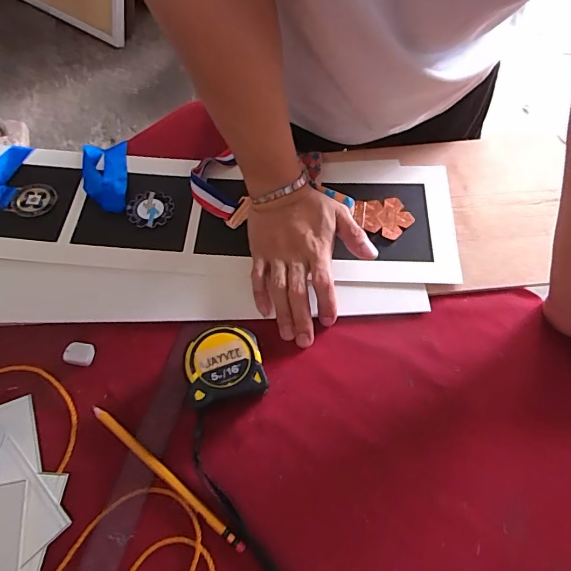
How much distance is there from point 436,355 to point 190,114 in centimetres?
41.5

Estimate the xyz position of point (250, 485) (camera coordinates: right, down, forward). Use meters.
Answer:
(-0.028, 0.164, 0.351)

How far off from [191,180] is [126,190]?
73mm

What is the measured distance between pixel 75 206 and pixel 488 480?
1.567 ft

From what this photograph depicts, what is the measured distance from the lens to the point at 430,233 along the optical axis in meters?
0.453

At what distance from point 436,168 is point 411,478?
0.330 m

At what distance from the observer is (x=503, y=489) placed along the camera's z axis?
34.2 centimetres

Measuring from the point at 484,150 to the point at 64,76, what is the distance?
181.3 centimetres

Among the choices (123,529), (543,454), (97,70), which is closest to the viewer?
(123,529)

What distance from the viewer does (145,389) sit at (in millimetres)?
383

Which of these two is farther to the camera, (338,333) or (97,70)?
(97,70)

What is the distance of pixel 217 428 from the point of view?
368 mm

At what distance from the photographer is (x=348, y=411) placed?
1.248ft

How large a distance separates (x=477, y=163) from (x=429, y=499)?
1.193 ft

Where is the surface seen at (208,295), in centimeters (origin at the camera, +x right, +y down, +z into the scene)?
(-8.0, 1.0, 44.3)

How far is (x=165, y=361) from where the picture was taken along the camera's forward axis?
0.397 meters

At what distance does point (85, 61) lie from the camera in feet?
5.760

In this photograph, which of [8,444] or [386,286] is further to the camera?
[386,286]

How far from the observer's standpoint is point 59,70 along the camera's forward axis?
176.1cm

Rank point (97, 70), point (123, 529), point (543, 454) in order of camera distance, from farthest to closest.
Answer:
1. point (97, 70)
2. point (543, 454)
3. point (123, 529)

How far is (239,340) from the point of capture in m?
0.369

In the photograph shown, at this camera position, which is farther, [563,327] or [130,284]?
[130,284]

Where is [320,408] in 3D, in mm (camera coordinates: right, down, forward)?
(31, 110, 382)
